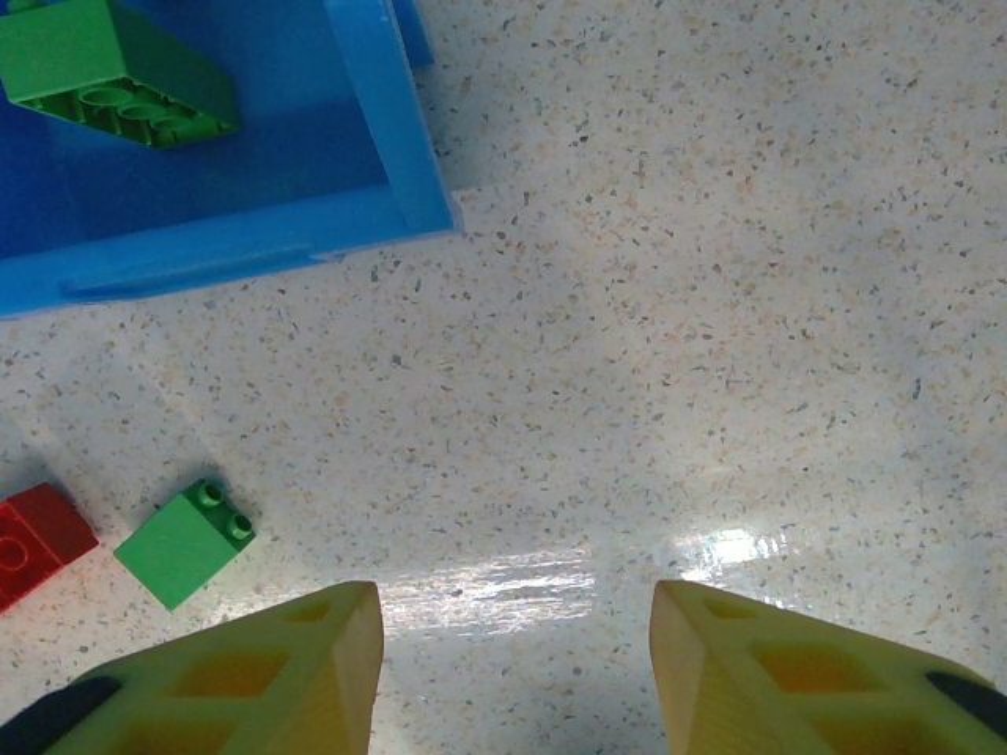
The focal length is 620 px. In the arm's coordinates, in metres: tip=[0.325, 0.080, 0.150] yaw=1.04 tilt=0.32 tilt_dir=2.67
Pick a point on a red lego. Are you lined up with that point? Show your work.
Red lego: pixel (43, 534)
Going straight down, the gripper lands at: (520, 426)
Gap right in the image ≈ -0.172 m
Gap up in the image ≈ -0.035 m
Image right, in the arm's axes = (cos(yaw), sin(yaw)) = (cos(1.04), sin(1.04)) = (0.506, 0.862)
Image up, in the arm's axes = (-sin(yaw), cos(yaw)) = (-0.862, 0.506)
Move = gap right × image right + gap up × image up = -0.172 × (0.506, 0.862) + (-0.035) × (-0.862, 0.506) = (-0.057, -0.166) m
Goal = tip + move = (0.325, 0.080) + (-0.057, -0.166) = (0.268, -0.086) m
Distance to move = √((-0.057)² + (-0.166)²) = 0.176 m
Lined up (within 0.02 m)? 0.176 ≥ 0.02, so no
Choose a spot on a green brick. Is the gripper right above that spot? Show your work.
Green brick: pixel (197, 534)
Going straight down, the gripper lands at: (520, 426)
Gap right in the image ≈ -0.119 m
Gap up in the image ≈ -0.037 m
Image right, in the arm's axes = (cos(yaw), sin(yaw)) = (cos(1.04), sin(1.04)) = (0.506, 0.862)
Image up, in the arm's axes = (-sin(yaw), cos(yaw)) = (-0.862, 0.506)
Move = gap right × image right + gap up × image up = -0.119 × (0.506, 0.862) + (-0.037) × (-0.862, 0.506) = (-0.028, -0.121) m
Goal = tip + move = (0.325, 0.080) + (-0.028, -0.121) = (0.297, -0.041) m
Distance to move = √((-0.028)² + (-0.121)²) = 0.124 m
Lined up (within 0.02 m)? 0.124 ≥ 0.02, so no
